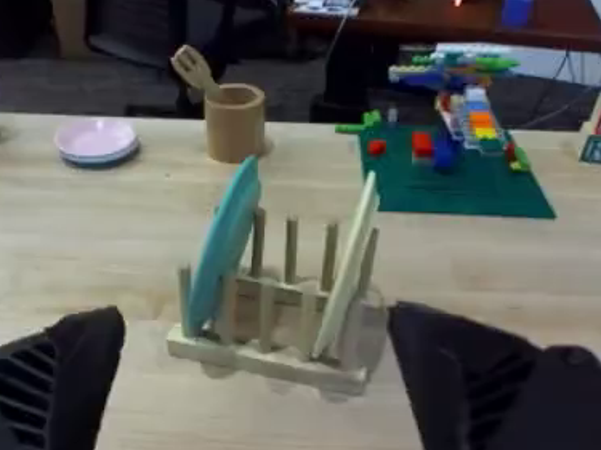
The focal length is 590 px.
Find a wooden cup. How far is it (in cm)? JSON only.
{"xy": [236, 116], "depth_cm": 54.2}
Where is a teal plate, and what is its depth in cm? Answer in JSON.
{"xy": [225, 242], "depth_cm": 31.7}
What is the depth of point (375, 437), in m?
0.334
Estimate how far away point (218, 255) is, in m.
0.316
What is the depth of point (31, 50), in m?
3.226
